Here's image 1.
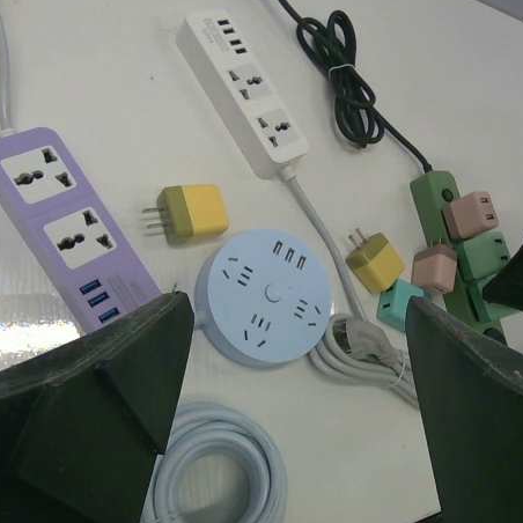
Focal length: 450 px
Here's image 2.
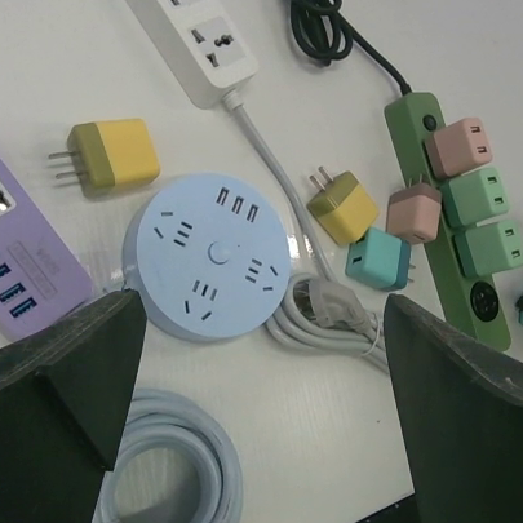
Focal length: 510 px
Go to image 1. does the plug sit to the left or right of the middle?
Right.
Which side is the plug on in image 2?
Right.
